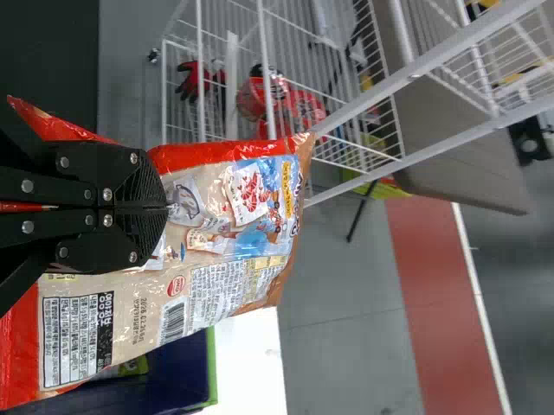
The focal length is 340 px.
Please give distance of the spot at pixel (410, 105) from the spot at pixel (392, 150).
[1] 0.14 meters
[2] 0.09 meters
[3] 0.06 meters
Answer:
1
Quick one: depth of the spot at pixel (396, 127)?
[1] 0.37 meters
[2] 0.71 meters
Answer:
2
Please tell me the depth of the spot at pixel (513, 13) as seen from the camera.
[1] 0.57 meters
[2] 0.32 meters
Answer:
2
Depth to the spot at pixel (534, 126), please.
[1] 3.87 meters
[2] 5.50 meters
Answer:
1
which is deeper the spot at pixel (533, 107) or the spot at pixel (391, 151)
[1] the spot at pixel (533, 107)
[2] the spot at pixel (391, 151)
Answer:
2
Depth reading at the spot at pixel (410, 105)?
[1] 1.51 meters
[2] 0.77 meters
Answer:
2
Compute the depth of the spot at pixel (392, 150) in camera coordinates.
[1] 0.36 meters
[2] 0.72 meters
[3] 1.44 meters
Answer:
2
